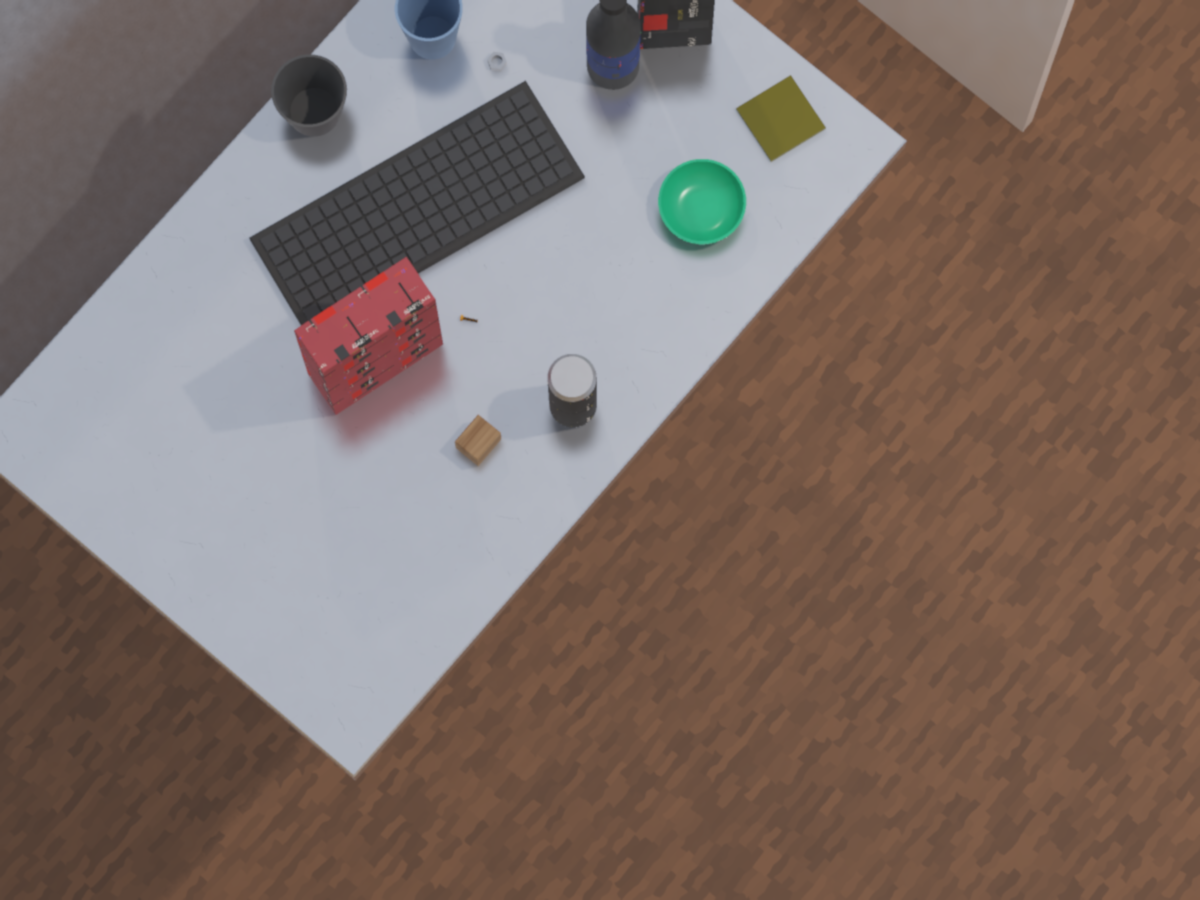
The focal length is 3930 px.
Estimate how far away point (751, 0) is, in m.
5.202
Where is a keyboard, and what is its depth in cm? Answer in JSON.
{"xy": [420, 202], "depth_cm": 438.2}
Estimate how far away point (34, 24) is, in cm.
419.2
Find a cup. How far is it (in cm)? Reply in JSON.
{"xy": [430, 25], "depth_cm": 443.7}
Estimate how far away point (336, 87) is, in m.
4.389
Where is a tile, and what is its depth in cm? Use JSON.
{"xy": [780, 118], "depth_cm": 441.0}
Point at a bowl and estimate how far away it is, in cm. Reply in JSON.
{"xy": [702, 201], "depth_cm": 439.2}
